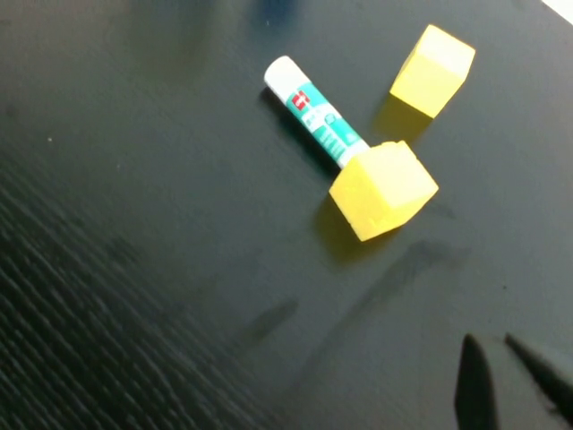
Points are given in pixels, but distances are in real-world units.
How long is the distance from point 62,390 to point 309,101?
181 millimetres

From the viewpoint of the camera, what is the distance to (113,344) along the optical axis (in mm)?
207

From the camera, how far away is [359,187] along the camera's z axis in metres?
0.262

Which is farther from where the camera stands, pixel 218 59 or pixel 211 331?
pixel 218 59

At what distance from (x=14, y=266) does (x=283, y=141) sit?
145 mm

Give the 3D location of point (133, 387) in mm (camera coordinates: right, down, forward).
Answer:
(-54, 62, 202)

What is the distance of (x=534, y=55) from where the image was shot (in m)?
0.452

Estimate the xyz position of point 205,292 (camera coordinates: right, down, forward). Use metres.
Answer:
(-0.032, 0.031, 0.231)

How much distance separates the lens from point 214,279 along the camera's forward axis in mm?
236

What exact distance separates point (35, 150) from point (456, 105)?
268mm

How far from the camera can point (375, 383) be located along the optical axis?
243 millimetres

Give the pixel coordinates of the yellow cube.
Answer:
(384, 189)

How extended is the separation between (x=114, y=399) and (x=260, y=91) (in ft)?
0.598

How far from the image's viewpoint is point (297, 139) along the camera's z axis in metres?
0.296

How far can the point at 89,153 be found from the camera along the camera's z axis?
24.8 cm

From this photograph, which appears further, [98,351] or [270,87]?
[270,87]

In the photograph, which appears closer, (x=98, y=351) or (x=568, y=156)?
(x=98, y=351)

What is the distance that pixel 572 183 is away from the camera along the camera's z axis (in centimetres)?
36.9
